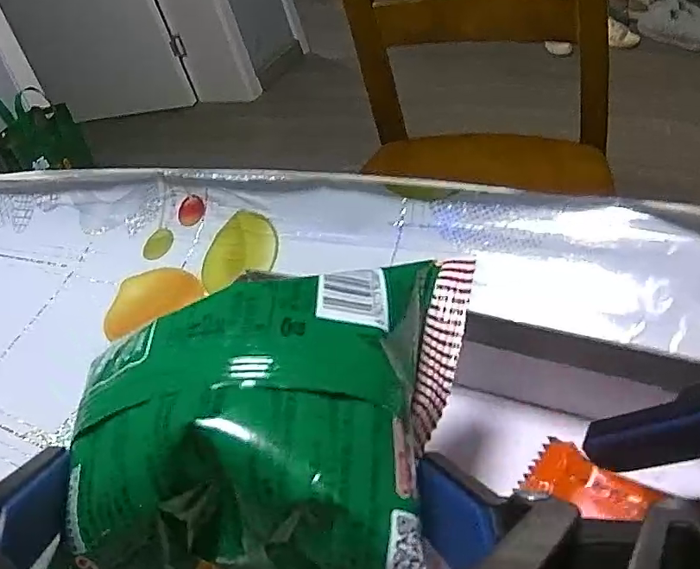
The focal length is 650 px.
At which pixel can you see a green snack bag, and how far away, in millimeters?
(260,445), 105 millimeters

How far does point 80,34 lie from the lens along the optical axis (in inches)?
91.45

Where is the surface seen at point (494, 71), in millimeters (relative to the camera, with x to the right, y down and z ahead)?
(516, -726, 2087)

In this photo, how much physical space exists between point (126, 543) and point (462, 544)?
0.061 metres

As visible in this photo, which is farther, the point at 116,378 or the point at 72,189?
the point at 72,189

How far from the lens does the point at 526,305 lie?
8.98 inches

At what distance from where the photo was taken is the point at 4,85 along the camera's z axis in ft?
4.700

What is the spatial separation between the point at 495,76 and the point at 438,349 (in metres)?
2.106

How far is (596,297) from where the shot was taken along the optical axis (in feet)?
0.716

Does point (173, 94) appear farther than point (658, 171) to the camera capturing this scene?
Yes

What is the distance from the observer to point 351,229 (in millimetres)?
271

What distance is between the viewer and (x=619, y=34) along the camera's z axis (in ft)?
6.554

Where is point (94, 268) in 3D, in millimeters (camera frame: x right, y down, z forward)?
(-137, -9, 324)

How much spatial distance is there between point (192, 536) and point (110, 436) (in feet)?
0.082

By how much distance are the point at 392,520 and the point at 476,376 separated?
4.04 inches

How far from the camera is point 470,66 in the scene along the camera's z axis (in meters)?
2.153

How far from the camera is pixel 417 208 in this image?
26.0 cm

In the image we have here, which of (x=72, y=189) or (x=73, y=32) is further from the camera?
(x=73, y=32)
